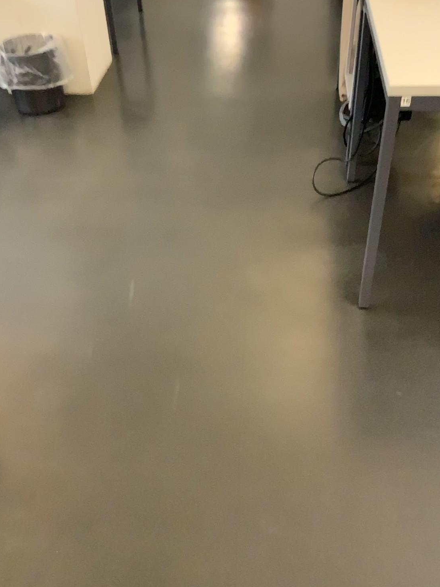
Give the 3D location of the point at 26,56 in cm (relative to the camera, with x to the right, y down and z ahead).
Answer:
(-96, -117, 314)

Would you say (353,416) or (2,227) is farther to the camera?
(2,227)

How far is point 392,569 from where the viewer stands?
141 cm

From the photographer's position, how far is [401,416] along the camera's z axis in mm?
1721

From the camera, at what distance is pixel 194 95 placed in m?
3.33

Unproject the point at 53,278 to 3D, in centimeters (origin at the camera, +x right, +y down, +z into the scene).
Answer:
(-58, -5, 224)

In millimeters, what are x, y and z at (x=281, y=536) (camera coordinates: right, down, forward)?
(140, 555, 1477)

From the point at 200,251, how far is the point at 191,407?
0.71 metres

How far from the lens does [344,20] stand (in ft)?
7.92

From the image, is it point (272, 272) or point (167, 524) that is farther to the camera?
point (272, 272)

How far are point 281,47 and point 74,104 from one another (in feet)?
4.23

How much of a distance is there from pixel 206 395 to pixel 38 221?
3.70 ft

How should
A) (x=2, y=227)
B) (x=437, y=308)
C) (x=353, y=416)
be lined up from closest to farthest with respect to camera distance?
(x=353, y=416) → (x=437, y=308) → (x=2, y=227)

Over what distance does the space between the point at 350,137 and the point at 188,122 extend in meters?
0.87

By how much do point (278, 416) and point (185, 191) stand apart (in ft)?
3.94

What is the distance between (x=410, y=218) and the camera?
2405 mm

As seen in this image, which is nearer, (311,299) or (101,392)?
(101,392)

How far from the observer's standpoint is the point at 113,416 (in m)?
1.77

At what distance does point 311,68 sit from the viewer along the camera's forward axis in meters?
3.54

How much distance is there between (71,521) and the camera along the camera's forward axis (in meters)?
1.52

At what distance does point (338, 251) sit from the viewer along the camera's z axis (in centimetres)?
228

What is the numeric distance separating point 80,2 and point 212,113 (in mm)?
846

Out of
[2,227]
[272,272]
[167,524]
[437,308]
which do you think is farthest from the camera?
[2,227]
